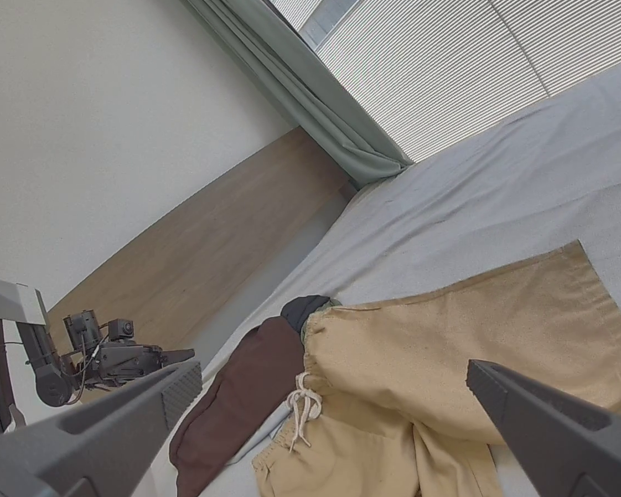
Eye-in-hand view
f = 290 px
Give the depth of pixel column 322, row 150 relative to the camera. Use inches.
Around 57.7 in
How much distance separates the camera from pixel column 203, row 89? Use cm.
Around 121.3 cm
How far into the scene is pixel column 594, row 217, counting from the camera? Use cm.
Around 28.8 cm
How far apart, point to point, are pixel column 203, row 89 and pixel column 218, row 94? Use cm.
Around 7.9 cm
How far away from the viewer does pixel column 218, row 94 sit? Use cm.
Around 125.2 cm
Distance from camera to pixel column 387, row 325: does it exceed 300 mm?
Yep
